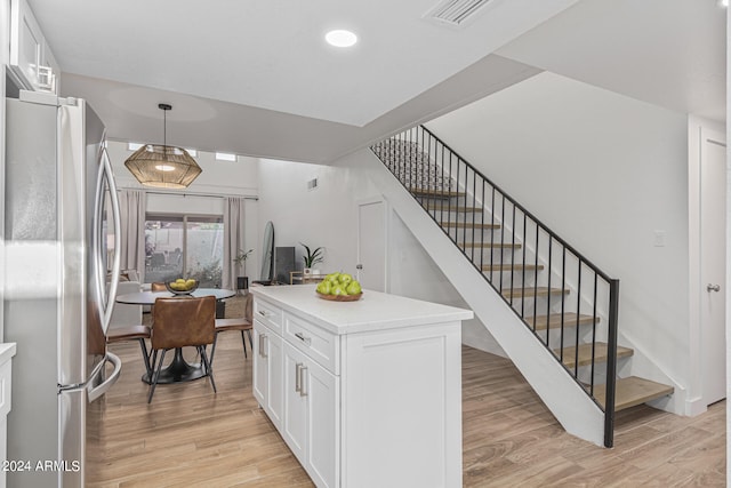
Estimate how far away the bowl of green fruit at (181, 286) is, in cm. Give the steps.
Edges: (165, 284), (198, 284)
Real size ≈ 34.6 cm
Size in pixels = 198 - 165 = 33 px
Focal length ≈ 400 px
Distance = focal length * real size / size in pixels = 400 * 34.6 / 33 = 419.4 cm
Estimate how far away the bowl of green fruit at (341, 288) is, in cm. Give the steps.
Edges: (315, 288), (362, 292)
Real size ≈ 28.1 cm
Size in pixels = sqrt((362 - 315)^2 + (292 - 288)^2) = 47 px
Distance = focal length * real size / size in pixels = 400 * 28.1 / 47 = 239.1 cm
